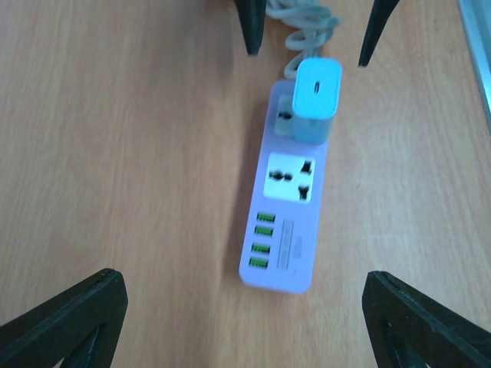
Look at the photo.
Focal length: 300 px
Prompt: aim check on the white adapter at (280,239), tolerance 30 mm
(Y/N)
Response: N.

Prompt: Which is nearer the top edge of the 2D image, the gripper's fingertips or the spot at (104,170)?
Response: The spot at (104,170) is nearer the top of the 2D image than the gripper's fingertips.

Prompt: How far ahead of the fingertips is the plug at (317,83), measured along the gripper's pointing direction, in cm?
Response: The plug at (317,83) is 12.7 cm ahead.

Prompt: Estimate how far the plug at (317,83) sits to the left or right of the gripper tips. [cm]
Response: About 4.5 cm right, I think.

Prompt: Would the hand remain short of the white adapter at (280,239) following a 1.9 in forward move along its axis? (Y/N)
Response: Y.

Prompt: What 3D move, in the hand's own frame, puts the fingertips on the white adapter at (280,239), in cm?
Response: The gripper should go 2.3 cm right, 5.3 cm down and 9.7 cm forward.

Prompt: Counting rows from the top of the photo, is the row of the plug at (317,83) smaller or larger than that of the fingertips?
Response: The row number is smaller for the plug at (317,83).

